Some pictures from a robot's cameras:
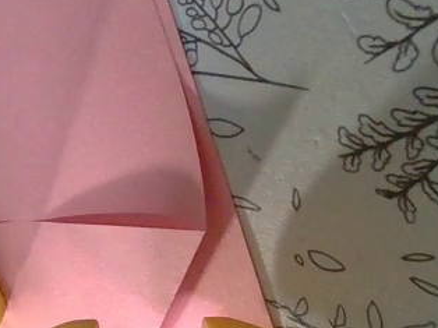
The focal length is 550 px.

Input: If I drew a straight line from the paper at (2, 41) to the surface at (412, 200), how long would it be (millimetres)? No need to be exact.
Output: ~80 mm
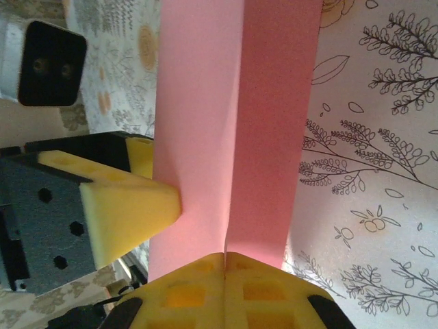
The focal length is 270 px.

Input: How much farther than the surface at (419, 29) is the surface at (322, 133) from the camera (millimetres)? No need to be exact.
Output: ~37 mm
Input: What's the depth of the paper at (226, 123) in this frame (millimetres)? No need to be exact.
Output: ~98 mm
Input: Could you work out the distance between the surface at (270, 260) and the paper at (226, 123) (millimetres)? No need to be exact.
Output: ~78 mm
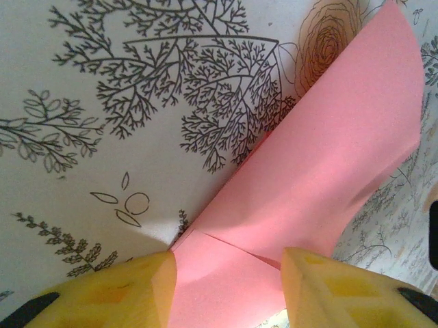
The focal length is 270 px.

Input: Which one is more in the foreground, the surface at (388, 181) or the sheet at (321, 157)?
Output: the sheet at (321, 157)
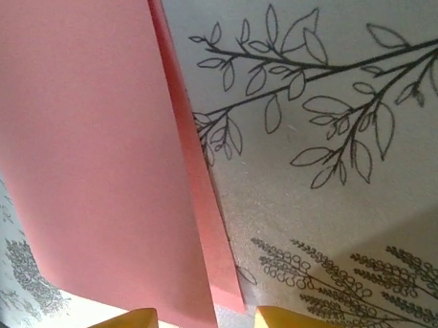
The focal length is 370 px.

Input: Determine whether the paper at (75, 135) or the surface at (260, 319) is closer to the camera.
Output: the surface at (260, 319)
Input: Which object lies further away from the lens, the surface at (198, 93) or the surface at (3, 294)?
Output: the surface at (3, 294)
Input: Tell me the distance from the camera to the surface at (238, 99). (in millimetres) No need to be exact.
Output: ~71 mm
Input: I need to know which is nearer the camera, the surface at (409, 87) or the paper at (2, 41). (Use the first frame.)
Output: the surface at (409, 87)
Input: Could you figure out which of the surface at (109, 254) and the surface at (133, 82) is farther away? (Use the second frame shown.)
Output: the surface at (133, 82)
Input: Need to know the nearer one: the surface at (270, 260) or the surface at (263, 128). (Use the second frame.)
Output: the surface at (263, 128)
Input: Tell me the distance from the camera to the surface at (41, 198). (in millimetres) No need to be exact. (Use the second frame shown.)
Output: ~102 mm
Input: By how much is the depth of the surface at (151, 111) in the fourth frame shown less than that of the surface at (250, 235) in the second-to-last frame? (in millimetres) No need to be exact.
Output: 23 mm
